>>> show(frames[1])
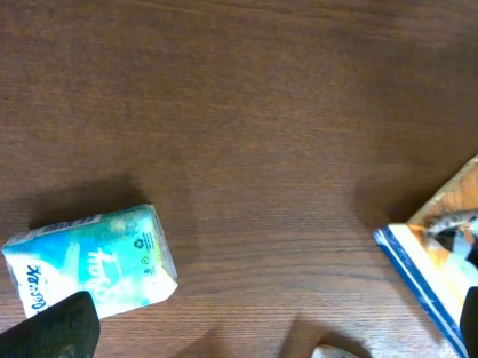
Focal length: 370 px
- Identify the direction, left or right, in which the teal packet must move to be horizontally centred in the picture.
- right
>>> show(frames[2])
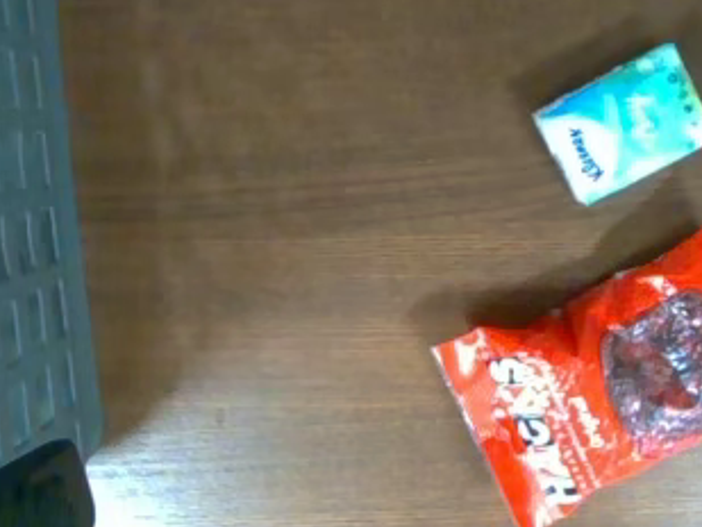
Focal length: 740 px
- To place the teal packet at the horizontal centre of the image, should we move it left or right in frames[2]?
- left
